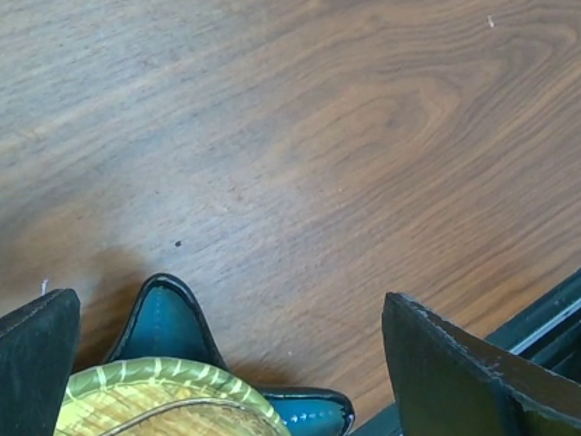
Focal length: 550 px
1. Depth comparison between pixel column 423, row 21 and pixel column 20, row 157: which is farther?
pixel column 423, row 21
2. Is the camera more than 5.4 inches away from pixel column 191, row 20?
Yes
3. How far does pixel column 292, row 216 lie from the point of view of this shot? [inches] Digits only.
12.4
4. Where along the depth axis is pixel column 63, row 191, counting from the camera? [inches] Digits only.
10.0
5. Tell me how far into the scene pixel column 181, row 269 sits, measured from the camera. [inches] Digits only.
11.2
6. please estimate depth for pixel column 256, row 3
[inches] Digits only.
11.6
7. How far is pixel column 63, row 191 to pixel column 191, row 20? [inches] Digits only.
4.3
